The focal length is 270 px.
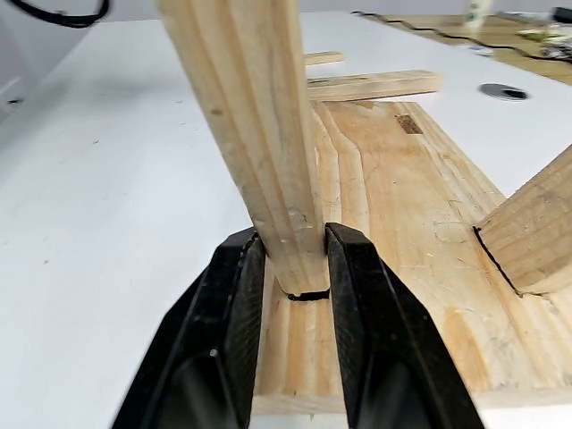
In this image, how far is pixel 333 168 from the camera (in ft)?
0.615

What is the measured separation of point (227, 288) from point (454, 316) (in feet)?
0.297

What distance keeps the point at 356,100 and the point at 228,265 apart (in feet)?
0.986

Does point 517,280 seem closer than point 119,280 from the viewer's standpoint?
Yes

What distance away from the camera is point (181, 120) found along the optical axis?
0.276 m

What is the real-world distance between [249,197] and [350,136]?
6.36 inches

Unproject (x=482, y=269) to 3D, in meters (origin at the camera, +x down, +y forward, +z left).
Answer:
(0.020, 0.119, -0.084)

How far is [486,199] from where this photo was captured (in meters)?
0.159

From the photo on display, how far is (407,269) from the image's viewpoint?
120mm

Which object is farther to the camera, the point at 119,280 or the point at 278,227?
the point at 119,280

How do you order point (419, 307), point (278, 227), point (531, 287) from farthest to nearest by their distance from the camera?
point (531, 287)
point (278, 227)
point (419, 307)

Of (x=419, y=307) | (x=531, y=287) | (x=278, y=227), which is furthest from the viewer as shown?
(x=531, y=287)

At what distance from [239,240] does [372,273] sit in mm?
40

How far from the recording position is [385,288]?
0.063 m

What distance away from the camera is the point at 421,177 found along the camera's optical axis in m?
0.171

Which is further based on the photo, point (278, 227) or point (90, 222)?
point (90, 222)

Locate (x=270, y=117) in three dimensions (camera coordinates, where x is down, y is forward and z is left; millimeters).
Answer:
(-24, 60, 4)

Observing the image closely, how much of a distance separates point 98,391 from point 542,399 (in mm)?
161

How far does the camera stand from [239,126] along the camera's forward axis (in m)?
0.061

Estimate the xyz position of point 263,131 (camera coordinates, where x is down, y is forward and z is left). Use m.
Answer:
(-0.021, 0.062, 0.006)

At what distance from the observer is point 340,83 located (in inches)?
11.97

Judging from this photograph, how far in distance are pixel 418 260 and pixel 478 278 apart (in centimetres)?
2.4

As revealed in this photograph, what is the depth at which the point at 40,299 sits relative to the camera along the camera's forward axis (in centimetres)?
13.6
